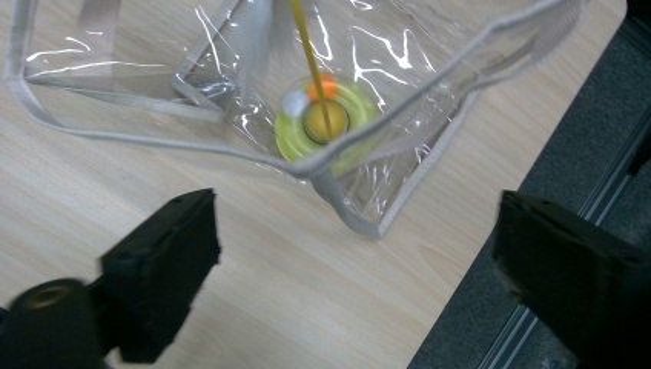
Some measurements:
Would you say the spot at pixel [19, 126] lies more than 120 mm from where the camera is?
yes
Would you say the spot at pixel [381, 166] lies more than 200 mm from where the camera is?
yes
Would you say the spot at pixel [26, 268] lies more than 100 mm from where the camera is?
yes
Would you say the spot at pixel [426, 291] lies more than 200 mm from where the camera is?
yes
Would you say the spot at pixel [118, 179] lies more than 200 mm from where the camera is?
yes
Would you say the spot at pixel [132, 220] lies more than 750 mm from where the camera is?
no
